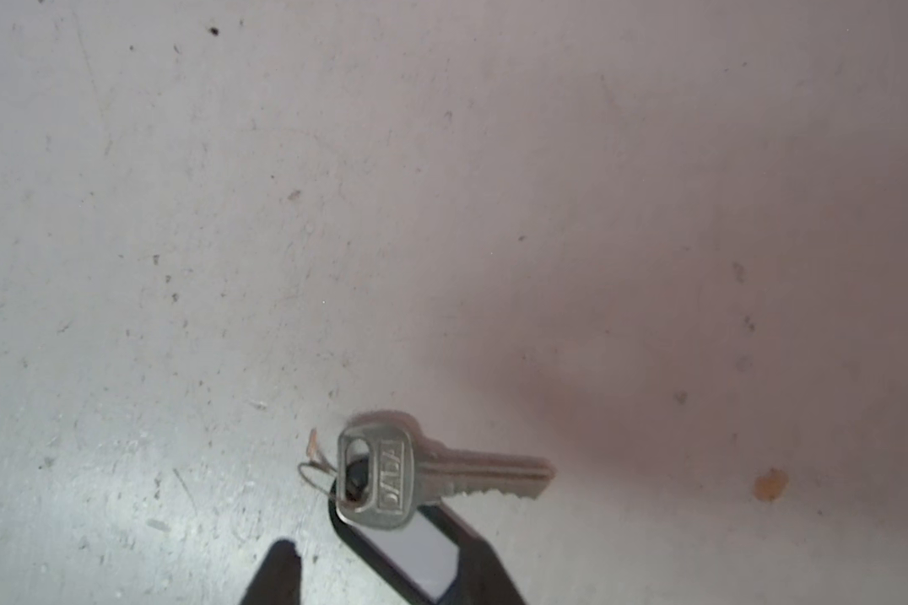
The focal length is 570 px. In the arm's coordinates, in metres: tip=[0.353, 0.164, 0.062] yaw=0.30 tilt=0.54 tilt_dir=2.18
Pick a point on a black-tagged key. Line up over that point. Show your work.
Black-tagged key: at (399, 478)
Spot straight below the gripper: (399, 469)
Error right in the image ~ 0.000 m
Error up in the image ~ -0.002 m
Image right, in the arm's axes = (cos(yaw), sin(yaw)) = (cos(0.30), sin(0.30)) = (0.955, 0.296)
Image up, in the arm's axes = (-sin(yaw), cos(yaw)) = (-0.296, 0.955)
Move = error right * image right + error up * image up = 0.000 * (0.955, 0.296) + (-0.002) * (-0.296, 0.955) = (0.001, -0.002) m
Goal = tip + move = (0.353, 0.164) + (0.001, -0.002) = (0.354, 0.162) m
Distance to move = sqrt(0.001**2 + (-0.002)**2) = 0.002 m
Lined up to begin with (within 0.02 m)? 0.002 < 0.02, so yes
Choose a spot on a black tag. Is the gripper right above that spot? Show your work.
Black tag: at (416, 556)
Spot straight below the gripper: (399, 469)
Error right in the image ~ 0.004 m
Error up in the image ~ -0.021 m
Image right, in the arm's axes = (cos(yaw), sin(yaw)) = (cos(0.30), sin(0.30)) = (0.955, 0.296)
Image up, in the arm's axes = (-sin(yaw), cos(yaw)) = (-0.296, 0.955)
Move = error right * image right + error up * image up = 0.004 * (0.955, 0.296) + (-0.021) * (-0.296, 0.955) = (0.010, -0.019) m
Goal = tip + move = (0.353, 0.164) + (0.010, -0.019) = (0.363, 0.145) m
Distance to move = sqrt(0.010**2 + (-0.019)**2) = 0.021 m
Lined up (within 0.02 m)? 0.021 >= 0.02, so no
